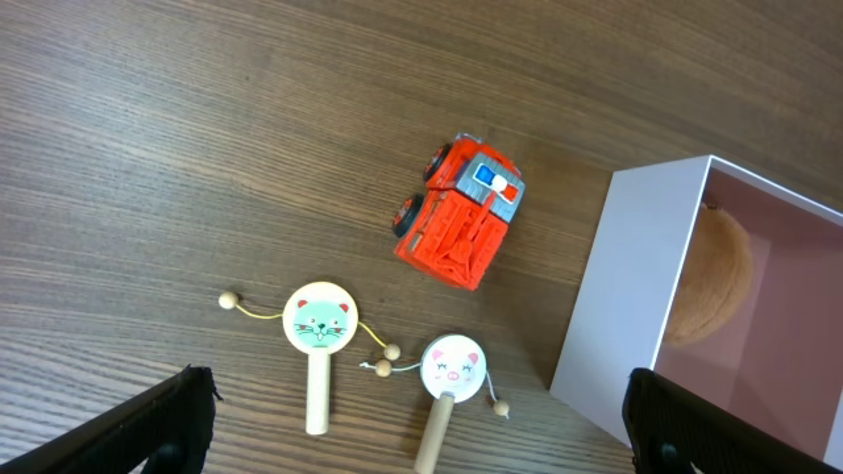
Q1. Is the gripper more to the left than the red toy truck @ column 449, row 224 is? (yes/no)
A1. Yes

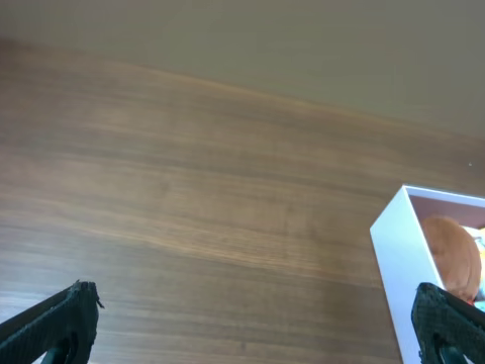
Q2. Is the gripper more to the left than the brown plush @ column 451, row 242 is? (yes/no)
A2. Yes

